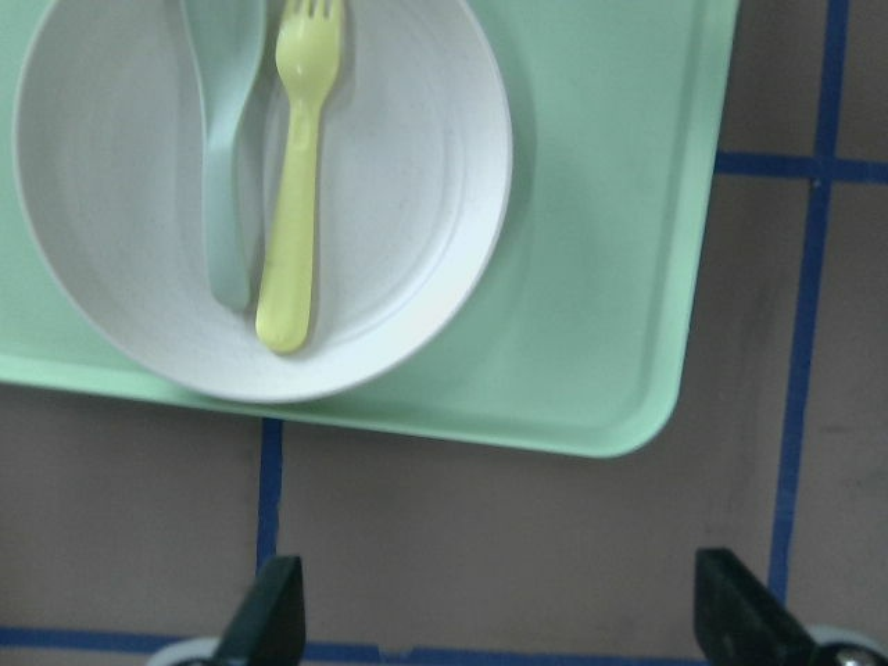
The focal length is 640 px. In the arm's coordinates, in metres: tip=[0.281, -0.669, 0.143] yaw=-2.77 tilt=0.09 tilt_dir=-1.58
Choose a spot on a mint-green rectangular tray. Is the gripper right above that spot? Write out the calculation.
Mint-green rectangular tray: pixel (559, 360)
Going straight down, the gripper lands at: (465, 455)
Gap right in the picture ≈ 0.043 m
Gap up in the picture ≈ 0.043 m
Picture right, in the arm's axes = (cos(yaw), sin(yaw)) = (cos(-2.77), sin(-2.77)) = (-0.932, -0.363)
Picture up, in the arm's axes = (-sin(yaw), cos(yaw)) = (0.363, -0.932)
Move = gap right * picture right + gap up * picture up = 0.043 * (-0.932, -0.363) + 0.043 * (0.363, -0.932) = (-0.024, -0.056) m
Goal = tip + move = (0.281, -0.669) + (-0.024, -0.056) = (0.257, -0.725) m
Length of the move = sqrt((-0.024)^2 + (-0.056)^2) = 0.061 m
Lined up (within 0.02 m)? 0.061 >= 0.02, so no
